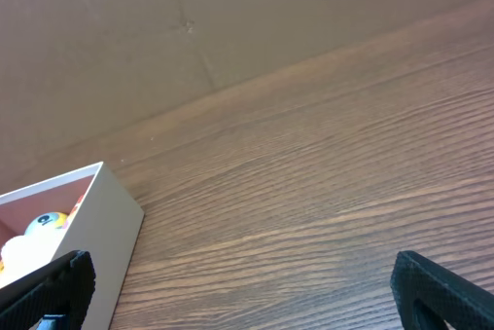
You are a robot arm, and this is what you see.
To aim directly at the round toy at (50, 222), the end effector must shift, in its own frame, down.
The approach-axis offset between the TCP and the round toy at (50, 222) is 0.233 meters.
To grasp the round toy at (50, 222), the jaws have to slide left.
